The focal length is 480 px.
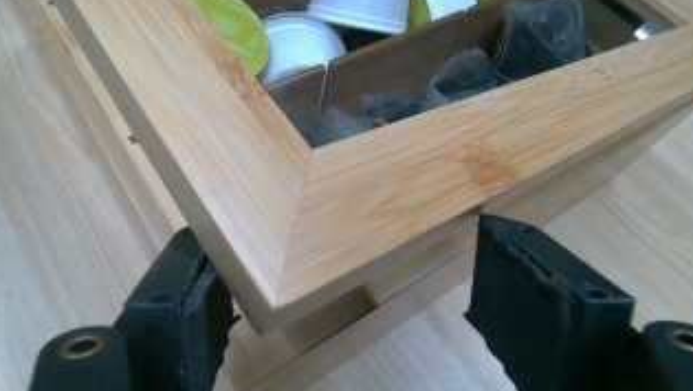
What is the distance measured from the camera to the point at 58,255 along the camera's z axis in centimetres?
18.8

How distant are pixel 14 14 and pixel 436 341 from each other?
278 mm

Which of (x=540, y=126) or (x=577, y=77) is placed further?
(x=577, y=77)

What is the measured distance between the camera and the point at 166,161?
8.2 cm

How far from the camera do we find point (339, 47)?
0.207 m

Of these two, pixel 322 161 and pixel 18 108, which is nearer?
pixel 322 161

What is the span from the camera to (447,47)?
0.204 m

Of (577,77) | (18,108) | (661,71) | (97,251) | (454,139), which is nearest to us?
(454,139)

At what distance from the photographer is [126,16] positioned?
94mm

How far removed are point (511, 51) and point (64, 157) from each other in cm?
20.3

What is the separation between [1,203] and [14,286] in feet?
0.135

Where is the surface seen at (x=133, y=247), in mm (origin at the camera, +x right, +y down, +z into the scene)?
(-91, 22, 196)

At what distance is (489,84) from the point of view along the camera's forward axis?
212 mm

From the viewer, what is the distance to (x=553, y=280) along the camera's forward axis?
75 millimetres

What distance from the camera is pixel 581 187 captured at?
0.211 meters

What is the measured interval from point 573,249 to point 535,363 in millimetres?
178

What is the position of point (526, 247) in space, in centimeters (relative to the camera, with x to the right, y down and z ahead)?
(3.1, 0.9, 8.5)

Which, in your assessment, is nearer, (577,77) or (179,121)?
(179,121)

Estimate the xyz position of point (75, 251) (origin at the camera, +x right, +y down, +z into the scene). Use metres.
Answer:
(-0.113, 0.023, 0.190)

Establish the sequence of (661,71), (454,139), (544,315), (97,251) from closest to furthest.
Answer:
1. (544,315)
2. (454,139)
3. (661,71)
4. (97,251)

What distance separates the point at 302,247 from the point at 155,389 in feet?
0.100

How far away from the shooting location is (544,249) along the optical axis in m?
0.084

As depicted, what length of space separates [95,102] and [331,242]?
96 millimetres
